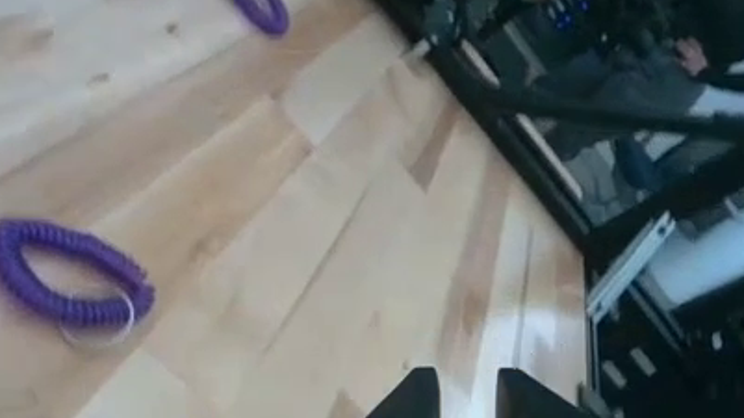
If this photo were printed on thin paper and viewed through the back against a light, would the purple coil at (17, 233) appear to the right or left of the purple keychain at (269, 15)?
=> right
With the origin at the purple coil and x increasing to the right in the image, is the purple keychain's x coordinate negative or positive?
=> positive
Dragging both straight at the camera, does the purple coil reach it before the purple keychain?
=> yes
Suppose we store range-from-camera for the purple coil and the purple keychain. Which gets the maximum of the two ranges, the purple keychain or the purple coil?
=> the purple keychain
